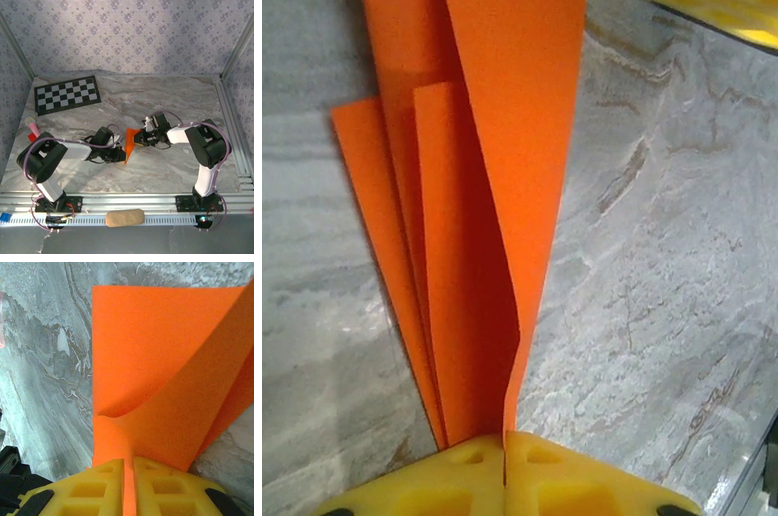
The off-center distance of the orange paper near (488, 233) from the gripper centerline is 0.002 m to the left.
The distance between the lens and the orange paper near (488, 233) is 0.076 m.
In the end effector's frame, the orange paper near (488, 233)'s up/down displacement from the approach line is 0.046 m up.
